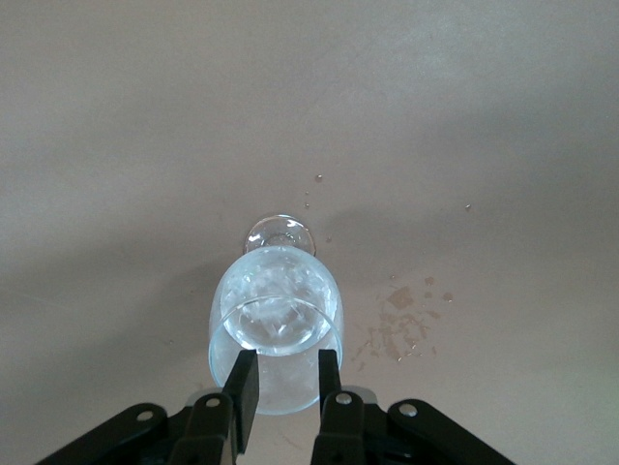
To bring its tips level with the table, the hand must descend eight inches.
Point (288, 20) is zero inches above the table.
